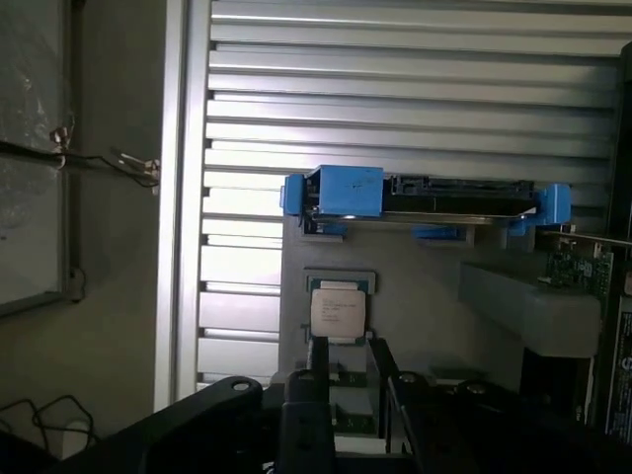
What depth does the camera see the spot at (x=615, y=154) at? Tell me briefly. Roughly 29.2 cm from the viewpoint.
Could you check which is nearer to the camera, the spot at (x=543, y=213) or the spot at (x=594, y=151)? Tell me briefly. The spot at (x=543, y=213) is in front.
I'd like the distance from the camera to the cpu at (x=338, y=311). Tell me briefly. It's 30.3 cm away.
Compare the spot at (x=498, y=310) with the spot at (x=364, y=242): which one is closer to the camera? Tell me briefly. The spot at (x=498, y=310) is in front.
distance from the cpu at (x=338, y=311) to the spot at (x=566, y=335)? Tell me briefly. About 16.1 cm apart.
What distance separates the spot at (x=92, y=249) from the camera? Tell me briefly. That's 115.4 cm.
